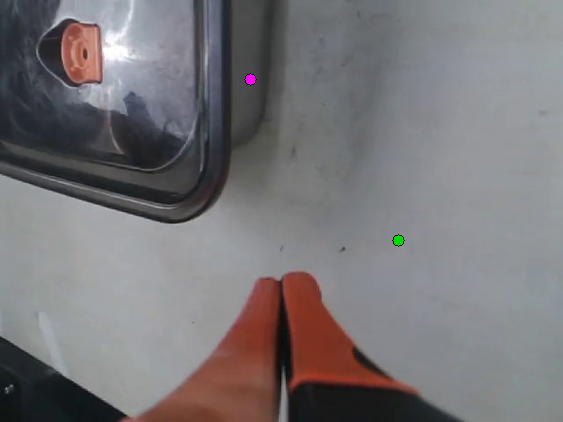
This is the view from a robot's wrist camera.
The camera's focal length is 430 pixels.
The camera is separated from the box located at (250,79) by 23 cm.
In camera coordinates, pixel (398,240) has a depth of 21 cm.
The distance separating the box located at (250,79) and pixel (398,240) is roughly 11 cm.
